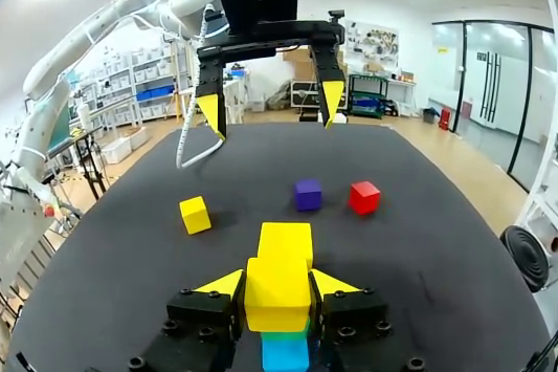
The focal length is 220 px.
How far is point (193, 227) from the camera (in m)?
0.248
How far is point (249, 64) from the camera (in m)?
3.520
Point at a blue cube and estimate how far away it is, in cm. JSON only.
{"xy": [284, 356], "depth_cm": 11.4}
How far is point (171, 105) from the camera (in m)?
3.858
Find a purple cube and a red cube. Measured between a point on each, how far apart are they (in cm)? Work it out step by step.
Purple cube: pixel (307, 190), depth ≈ 27.8 cm
Red cube: pixel (365, 195), depth ≈ 26.6 cm
Gap across the image ≈ 7.4 cm
Depth gap = 27.8 - 26.6 = 1.2 cm
Straight-line distance = √(gap across the image² + depth gap²) = √(7.4² + 1.2²) = 7.5 cm
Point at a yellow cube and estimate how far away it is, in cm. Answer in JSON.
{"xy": [193, 210], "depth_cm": 24.4}
